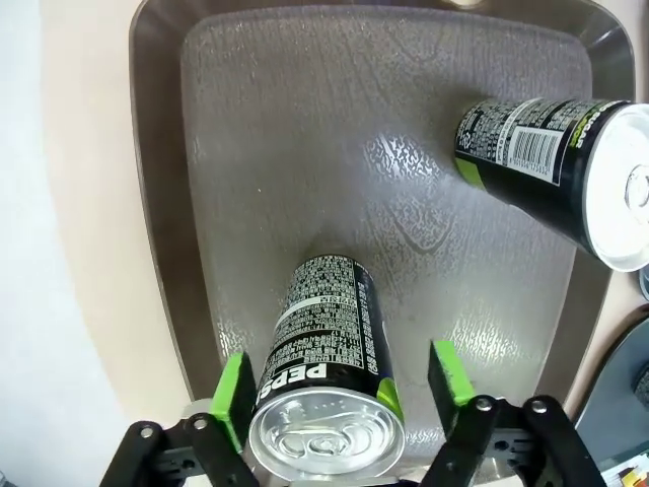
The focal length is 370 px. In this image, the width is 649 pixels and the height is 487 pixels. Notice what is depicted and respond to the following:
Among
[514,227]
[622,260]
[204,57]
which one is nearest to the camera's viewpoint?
[622,260]

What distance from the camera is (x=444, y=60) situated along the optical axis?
0.552ft

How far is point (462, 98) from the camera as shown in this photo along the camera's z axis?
0.177m

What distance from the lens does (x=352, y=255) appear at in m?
0.212

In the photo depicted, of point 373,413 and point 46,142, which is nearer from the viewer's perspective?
point 373,413

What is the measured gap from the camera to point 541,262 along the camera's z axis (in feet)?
0.713

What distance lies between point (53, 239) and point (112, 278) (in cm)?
5.5

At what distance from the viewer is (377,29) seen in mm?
162

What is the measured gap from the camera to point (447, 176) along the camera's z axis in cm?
19.4

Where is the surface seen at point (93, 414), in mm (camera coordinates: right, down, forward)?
(-226, 144, 276)

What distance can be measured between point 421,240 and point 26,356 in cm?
35.4

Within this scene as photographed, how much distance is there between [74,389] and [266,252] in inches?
9.36

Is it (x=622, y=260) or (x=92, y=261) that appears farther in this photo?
(x=92, y=261)

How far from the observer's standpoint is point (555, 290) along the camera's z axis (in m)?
0.227

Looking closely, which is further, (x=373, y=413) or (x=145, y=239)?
(x=145, y=239)

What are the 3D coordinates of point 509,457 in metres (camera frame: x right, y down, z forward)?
(0.051, 0.056, 0.087)

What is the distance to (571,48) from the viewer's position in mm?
161

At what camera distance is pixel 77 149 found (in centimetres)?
18.1

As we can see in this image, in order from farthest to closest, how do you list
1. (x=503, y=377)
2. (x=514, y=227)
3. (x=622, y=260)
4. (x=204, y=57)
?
1. (x=503, y=377)
2. (x=514, y=227)
3. (x=204, y=57)
4. (x=622, y=260)

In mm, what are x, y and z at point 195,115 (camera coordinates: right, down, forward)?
(-73, -79, 177)

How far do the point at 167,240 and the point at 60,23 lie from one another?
6.40 inches

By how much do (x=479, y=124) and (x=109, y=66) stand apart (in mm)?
203

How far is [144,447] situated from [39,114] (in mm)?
219
